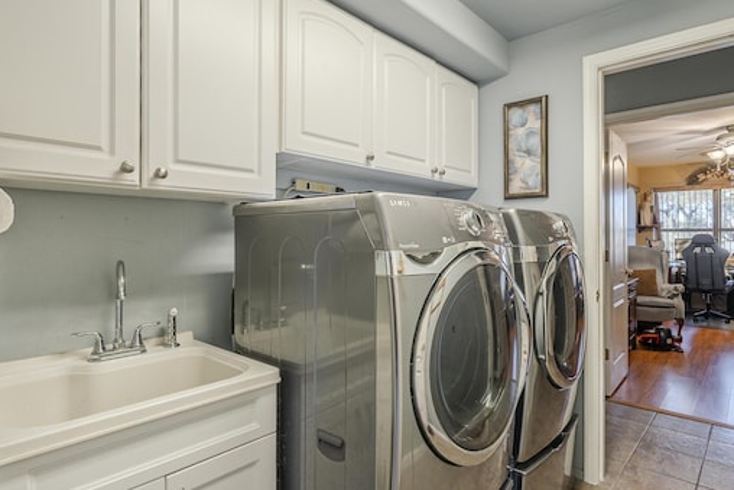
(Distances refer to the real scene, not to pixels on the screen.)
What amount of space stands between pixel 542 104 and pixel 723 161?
5.21 metres

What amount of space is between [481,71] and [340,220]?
68.1 inches

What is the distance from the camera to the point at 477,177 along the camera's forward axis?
2.61 metres

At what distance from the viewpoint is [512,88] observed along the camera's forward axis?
248 cm

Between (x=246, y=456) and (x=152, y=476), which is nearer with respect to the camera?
(x=152, y=476)

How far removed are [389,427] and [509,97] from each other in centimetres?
208

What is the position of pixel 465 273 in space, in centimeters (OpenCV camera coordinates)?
(30, 9, 128)

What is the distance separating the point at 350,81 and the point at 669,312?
4347mm

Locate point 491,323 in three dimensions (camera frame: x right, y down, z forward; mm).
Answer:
(427, 264, 1438)

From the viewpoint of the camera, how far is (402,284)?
111cm

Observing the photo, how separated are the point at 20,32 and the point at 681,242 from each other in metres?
8.88

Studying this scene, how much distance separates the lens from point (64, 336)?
4.88 feet

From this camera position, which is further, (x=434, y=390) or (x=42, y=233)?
(x=42, y=233)

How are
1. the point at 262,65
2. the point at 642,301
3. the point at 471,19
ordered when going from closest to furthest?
1. the point at 262,65
2. the point at 471,19
3. the point at 642,301

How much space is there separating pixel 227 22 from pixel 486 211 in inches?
41.9

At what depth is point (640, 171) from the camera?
759cm

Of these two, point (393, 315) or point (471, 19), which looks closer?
point (393, 315)

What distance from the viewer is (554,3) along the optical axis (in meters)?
2.06

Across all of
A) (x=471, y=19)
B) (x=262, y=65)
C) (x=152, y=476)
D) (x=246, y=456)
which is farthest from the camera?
(x=471, y=19)

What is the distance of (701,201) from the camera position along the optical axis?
281 inches

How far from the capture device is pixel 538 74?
2376mm

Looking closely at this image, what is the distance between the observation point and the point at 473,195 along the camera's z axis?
8.76 ft

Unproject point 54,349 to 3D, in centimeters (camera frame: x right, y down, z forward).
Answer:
(-99, 33, 147)
